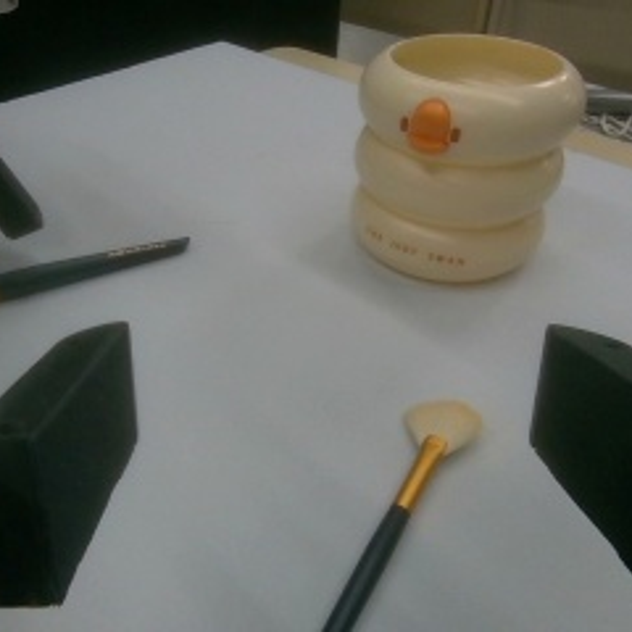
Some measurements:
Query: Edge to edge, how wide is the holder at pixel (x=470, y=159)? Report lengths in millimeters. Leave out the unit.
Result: 96
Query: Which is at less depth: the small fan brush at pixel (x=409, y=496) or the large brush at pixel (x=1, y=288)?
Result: small fan brush
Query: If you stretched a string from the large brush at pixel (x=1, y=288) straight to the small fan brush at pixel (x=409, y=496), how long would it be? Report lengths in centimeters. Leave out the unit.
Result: 21.8
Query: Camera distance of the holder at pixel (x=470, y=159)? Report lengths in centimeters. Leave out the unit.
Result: 24.5
